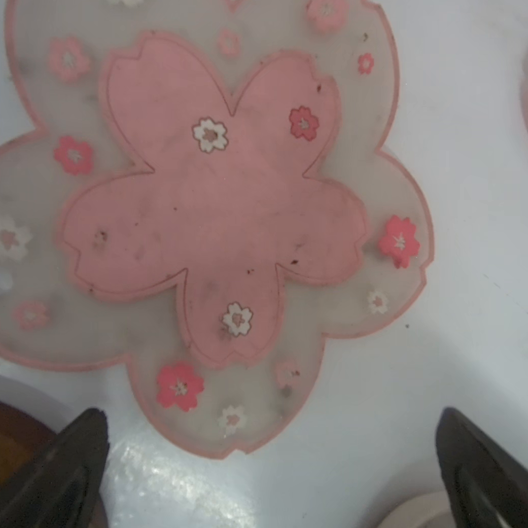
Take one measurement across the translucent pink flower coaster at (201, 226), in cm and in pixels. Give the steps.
Physical size: about 14.5 cm
Opposite edges: (16, 139), (430, 260)
Size in pixels = sqrt((430 - 16)^2 + (260 - 139)^2) = 431 px
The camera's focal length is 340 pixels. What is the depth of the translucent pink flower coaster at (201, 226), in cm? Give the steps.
Distance from the camera = focal length * physical size / size in pixels = 340 * 14.5 / 431 = 11.4 cm
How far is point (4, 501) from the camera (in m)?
0.06
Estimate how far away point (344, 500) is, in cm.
13.3
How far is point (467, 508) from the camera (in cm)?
8.3
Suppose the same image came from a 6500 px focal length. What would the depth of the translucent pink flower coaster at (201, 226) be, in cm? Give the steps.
Distance from the camera = focal length * physical size / size in pixels = 6500 * 14.5 / 431 = 218.7 cm
